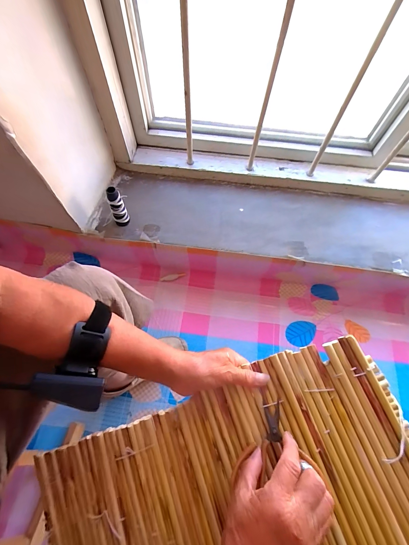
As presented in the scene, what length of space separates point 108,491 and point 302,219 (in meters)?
0.657

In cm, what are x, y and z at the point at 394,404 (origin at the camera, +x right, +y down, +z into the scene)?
(22.1, 15.4, 29.7)

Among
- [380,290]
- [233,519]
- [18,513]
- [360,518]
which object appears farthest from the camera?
[380,290]

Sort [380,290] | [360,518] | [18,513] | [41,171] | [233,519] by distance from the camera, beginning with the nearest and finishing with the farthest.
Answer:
1. [233,519]
2. [360,518]
3. [41,171]
4. [18,513]
5. [380,290]

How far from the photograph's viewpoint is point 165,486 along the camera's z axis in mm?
324

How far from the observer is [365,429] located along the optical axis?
28.6 cm

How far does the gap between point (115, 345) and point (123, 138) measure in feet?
2.024

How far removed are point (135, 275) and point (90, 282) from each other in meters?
0.470

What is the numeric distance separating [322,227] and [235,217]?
0.225 m

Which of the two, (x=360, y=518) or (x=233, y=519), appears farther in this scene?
(x=360, y=518)

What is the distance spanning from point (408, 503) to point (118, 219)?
686 mm

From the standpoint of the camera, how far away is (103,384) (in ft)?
0.890

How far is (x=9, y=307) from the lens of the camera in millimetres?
238

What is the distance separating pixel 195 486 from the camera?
0.310 metres

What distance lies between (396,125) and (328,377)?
2.000 ft

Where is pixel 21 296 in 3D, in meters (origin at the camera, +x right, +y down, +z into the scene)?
(-0.175, 0.023, 0.243)

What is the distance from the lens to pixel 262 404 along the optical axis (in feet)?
1.029

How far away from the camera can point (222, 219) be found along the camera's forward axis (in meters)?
0.680

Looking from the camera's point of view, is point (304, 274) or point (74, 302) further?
point (304, 274)

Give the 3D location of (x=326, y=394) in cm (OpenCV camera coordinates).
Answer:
(14.6, 14.6, 30.5)

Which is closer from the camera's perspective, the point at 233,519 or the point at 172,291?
the point at 233,519

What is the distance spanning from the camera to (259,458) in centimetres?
28.8

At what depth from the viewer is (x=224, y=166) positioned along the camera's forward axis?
0.704 meters
